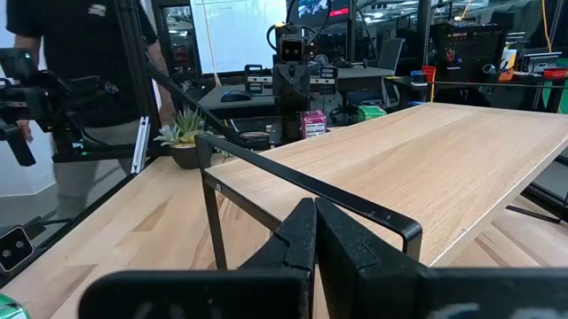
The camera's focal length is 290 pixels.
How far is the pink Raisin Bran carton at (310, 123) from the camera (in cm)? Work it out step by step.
True size ≈ 5.0 cm
Opposite edges: (300, 125), (326, 122)
Size in pixels = √((326 − 300)² + (125 − 122)²) = 26 px
Distance = focal length × true size / size in pixels = 290 × 5.0 / 26 = 55.8 cm
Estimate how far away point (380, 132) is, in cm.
32.9
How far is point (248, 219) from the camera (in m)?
0.453
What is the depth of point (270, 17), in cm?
323.1
